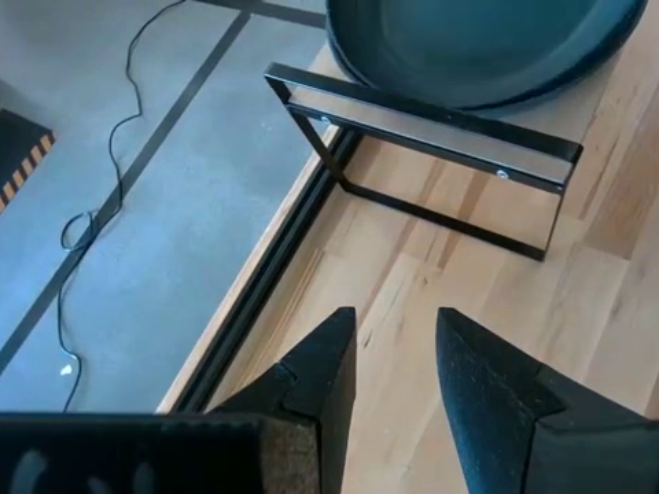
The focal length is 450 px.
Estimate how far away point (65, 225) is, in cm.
175.6
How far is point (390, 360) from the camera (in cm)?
38.2
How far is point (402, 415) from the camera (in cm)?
36.2
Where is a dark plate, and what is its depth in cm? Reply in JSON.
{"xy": [455, 61], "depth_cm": 27.0}
